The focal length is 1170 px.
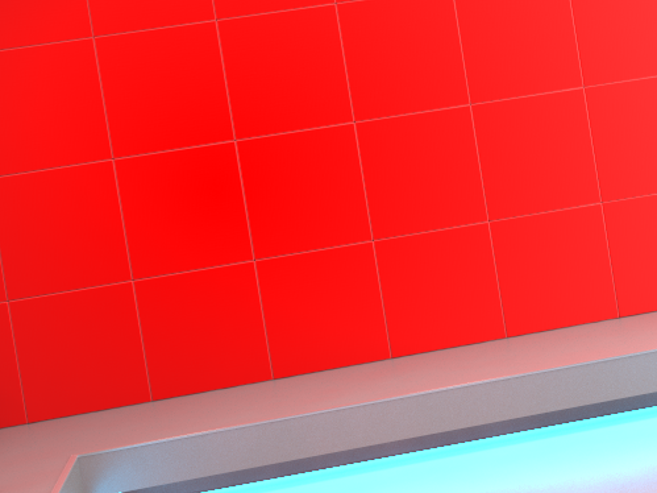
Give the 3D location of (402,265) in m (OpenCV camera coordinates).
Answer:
(0.31, 0.08, 4.89)

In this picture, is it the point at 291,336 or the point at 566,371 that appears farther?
the point at 291,336

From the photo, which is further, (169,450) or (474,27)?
(474,27)

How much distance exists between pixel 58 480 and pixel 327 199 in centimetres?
170

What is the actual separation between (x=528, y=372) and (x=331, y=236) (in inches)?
43.7

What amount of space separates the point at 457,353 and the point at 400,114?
1.02 m

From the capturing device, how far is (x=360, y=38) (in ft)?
15.8

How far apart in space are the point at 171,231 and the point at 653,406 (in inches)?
79.5

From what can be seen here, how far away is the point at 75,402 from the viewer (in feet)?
15.7

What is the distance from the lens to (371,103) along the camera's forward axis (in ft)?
15.9

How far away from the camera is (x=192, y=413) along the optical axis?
4428mm

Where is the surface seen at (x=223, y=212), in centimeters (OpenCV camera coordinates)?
(-43, -14, 481)

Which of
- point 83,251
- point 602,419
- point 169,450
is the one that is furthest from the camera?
point 83,251

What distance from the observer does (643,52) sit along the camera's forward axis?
4950 mm

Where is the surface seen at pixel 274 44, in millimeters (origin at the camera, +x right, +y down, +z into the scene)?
(-223, -835, 4798)

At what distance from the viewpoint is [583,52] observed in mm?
4922

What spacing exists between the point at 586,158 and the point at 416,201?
2.49ft

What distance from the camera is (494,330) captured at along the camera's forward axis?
495 cm

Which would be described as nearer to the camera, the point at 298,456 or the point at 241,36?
the point at 298,456

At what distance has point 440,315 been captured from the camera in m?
4.92

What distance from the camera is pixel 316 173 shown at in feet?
15.9

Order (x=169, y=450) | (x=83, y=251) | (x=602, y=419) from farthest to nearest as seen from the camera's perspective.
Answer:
(x=83, y=251) → (x=602, y=419) → (x=169, y=450)

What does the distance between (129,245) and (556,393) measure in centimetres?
181
